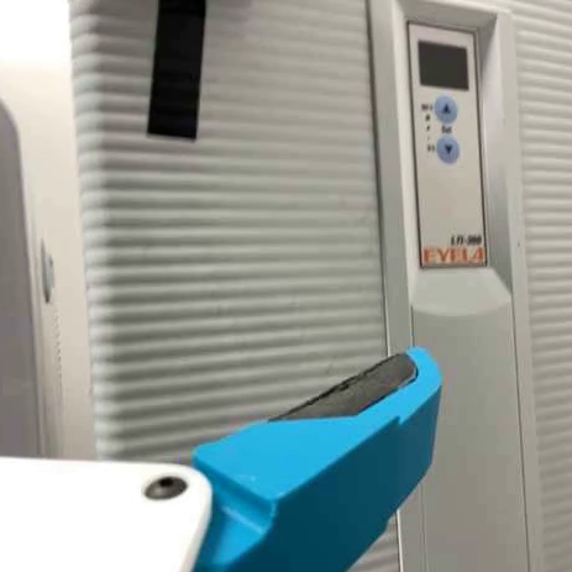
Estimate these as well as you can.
- how far away is the control panel at (449, 204) from the camera in this shot
[m]
- 0.21 m, roughly.
- How long is the control panel at (449, 204) in reality in m?
- That's around 0.09 m.
- Quick one: is the control panel at (449, 204) under 0.014 m wide? (yes/no)
- no
